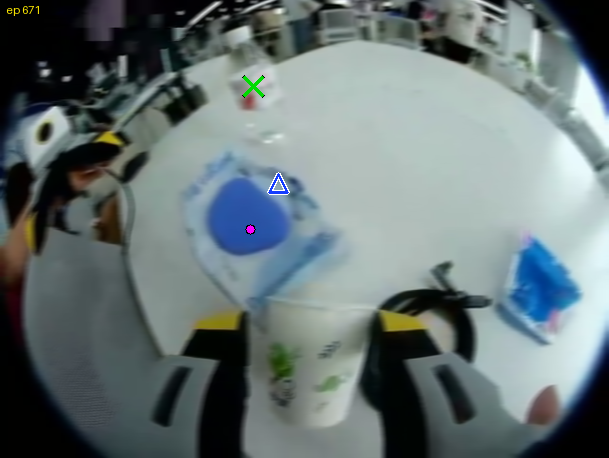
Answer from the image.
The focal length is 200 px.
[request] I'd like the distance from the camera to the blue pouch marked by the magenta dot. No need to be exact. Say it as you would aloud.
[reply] One hundred ninety-three millimetres
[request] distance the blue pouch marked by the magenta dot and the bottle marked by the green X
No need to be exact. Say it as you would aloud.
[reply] One hundred seventy millimetres
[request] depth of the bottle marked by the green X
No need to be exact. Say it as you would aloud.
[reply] One hundred ninety-four millimetres
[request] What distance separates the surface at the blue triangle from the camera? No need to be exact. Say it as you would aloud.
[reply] Two hundred twenty-nine millimetres
